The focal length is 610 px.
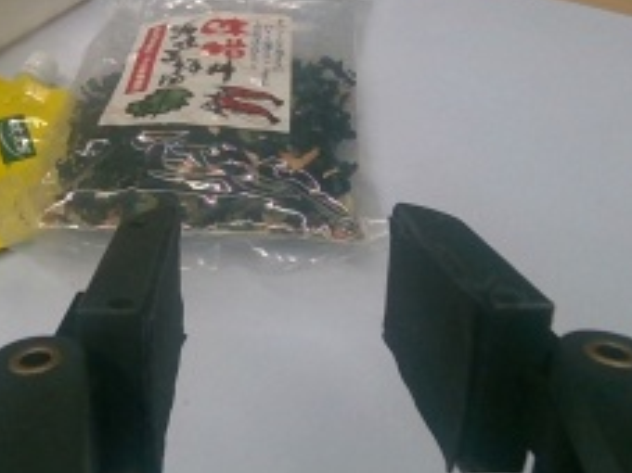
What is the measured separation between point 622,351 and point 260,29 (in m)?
0.336

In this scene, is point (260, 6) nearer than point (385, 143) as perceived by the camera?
No

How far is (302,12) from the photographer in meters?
0.391

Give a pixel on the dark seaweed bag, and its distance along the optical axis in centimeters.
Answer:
(212,126), 30.0 centimeters

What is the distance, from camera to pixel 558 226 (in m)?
0.300

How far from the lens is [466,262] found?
8.5cm

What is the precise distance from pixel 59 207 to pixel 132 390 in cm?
23.2

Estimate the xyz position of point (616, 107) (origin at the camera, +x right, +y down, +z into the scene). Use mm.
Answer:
(165, -72, 357)

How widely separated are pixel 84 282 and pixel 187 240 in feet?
0.175

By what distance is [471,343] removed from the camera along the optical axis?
0.077 metres

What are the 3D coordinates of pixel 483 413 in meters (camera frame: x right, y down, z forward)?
(0.020, 0.022, 0.078)

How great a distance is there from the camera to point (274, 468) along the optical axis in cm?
22.4

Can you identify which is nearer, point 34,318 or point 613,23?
point 34,318

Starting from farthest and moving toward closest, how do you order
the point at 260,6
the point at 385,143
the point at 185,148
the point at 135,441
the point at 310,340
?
the point at 260,6
the point at 385,143
the point at 185,148
the point at 310,340
the point at 135,441

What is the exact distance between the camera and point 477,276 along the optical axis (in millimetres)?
81

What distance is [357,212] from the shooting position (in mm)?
286

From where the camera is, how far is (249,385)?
0.803 ft

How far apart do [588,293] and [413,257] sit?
21.0 centimetres
